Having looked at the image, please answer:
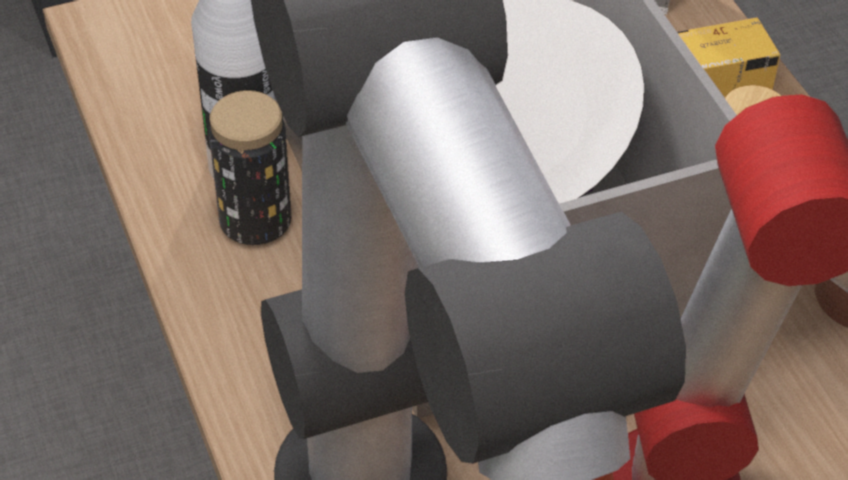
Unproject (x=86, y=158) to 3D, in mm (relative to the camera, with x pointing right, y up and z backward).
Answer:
(-585, 141, -2893)

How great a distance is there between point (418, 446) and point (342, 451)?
0.382ft

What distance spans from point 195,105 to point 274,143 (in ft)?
0.785

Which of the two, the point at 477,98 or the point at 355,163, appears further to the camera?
the point at 355,163

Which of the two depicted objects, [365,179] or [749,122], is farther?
[749,122]

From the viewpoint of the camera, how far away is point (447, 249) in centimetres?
88.0

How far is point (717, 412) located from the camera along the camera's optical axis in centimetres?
123.2

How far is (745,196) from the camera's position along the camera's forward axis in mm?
1089

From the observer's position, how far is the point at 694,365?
47.77 inches

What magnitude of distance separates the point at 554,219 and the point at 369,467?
463mm

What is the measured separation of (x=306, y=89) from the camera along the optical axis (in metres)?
0.892

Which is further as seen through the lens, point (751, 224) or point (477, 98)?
point (751, 224)

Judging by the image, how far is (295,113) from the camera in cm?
93.2

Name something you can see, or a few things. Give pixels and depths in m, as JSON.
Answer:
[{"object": "jar", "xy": [250, 167], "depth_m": 1.487}]

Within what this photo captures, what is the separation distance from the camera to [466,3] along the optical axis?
0.904 meters

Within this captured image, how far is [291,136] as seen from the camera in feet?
5.381

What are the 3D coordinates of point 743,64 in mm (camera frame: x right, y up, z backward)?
(314, 172, -1639)

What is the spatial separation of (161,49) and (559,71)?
483 millimetres
